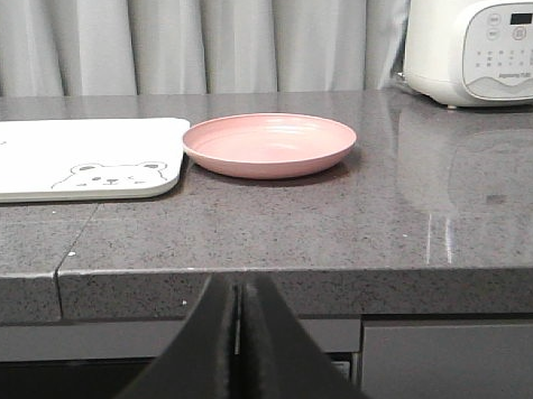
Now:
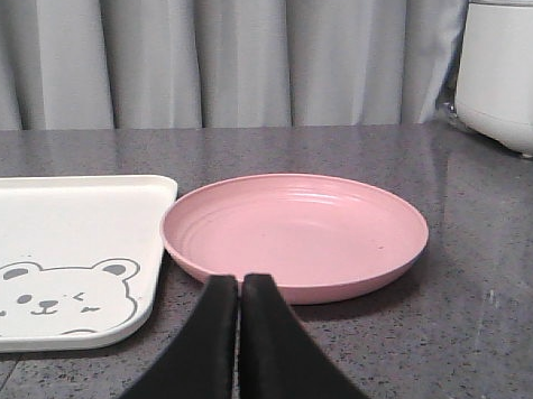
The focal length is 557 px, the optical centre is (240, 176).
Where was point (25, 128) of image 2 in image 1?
[66, 94]
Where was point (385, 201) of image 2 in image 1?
[333, 127]
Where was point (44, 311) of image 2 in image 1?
[110, 183]
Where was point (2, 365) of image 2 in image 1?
[91, 205]
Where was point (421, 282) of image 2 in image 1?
[350, 171]
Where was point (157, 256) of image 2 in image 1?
[179, 156]
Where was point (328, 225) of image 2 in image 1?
[294, 144]
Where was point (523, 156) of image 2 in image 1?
[448, 107]
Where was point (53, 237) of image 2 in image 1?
[106, 152]
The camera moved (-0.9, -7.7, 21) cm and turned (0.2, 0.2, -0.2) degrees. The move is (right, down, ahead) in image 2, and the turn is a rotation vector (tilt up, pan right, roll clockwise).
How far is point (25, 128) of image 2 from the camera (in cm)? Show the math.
Same point in image 1: (66, 94)
Lens distortion: small
Without the rotation = (66, 94) rotated by (-0.2, -0.2, 0.2) degrees = (64, 95)
Parallax in x = 64 − 25 = 39 px
Pixels from centre = 64 − 240 = -176 px
Depth = (focal length × move right − pixels from centre × move ahead) ÷ parallax = (557 × (-0.9) − (-176) × 21) ÷ 39 = (-501.3 − (-3696)) ÷ 39 = 3194.7 ÷ 39 = 81.9 cm
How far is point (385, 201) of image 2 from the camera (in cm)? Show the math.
Same point in image 1: (333, 127)
Lens distortion: small
Without the rotation = (333, 127) rotated by (-0.2, -0.2, 0.2) degrees = (331, 129)
Parallax in y = 129 − 201 = -72 px
Pixels from centre = 129 − 176 = -47 px
Depth = (focal length × move down − pixels from centre × move ahead) ÷ parallax = (557 × (-7.7) − (-47) × 21) ÷ (-72) = (-4288.9 − (-987)) ÷ (-72) = -3301.9 ÷ (-72) = 45.9 cm
